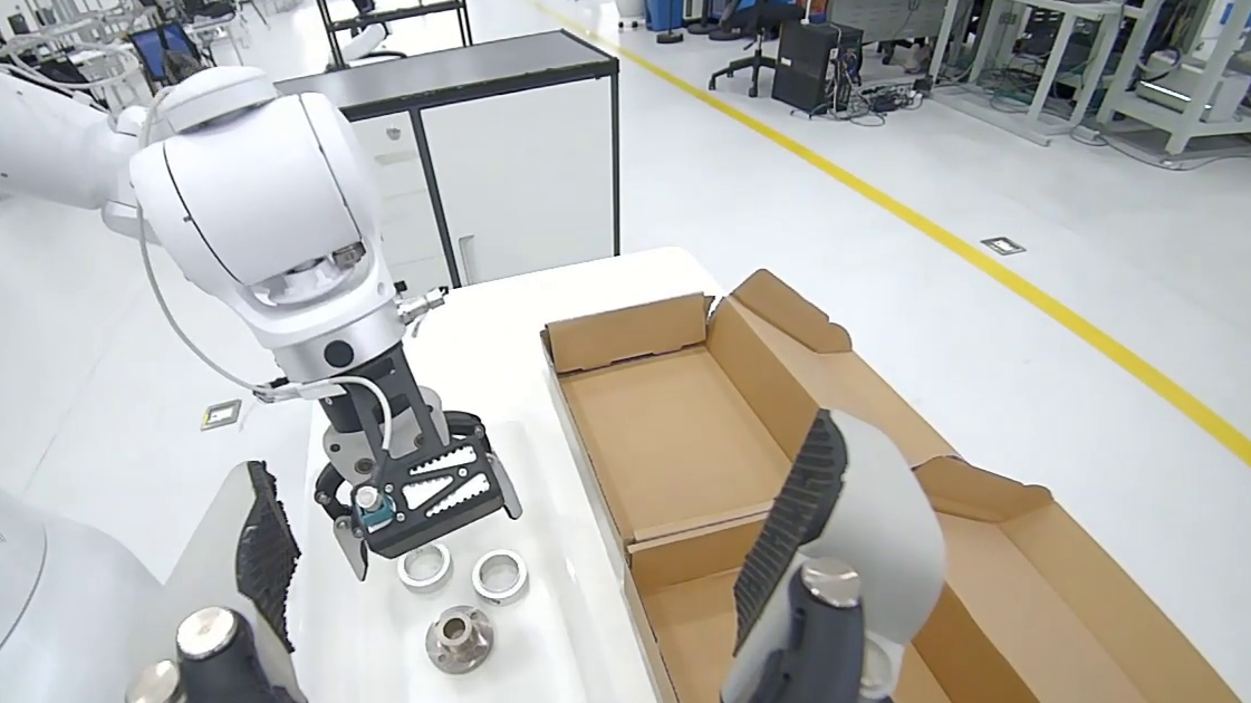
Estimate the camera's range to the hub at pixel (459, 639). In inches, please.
Maybe 17 inches.

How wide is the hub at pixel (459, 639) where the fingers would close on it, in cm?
Best guess: 5 centimeters.

